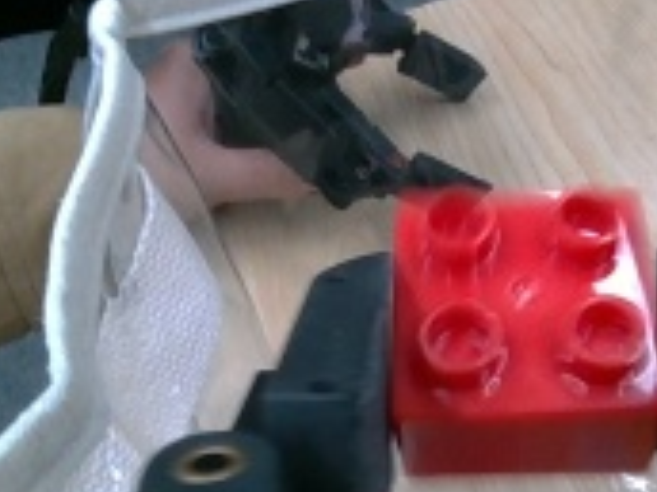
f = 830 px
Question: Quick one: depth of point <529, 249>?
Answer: 0.105 m

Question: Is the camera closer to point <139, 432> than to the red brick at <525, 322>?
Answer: No

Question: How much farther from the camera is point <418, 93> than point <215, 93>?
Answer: 0.101 m

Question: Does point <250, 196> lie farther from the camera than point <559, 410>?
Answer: Yes

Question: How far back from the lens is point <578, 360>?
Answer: 0.087 m

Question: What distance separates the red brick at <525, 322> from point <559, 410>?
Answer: 0.012 m

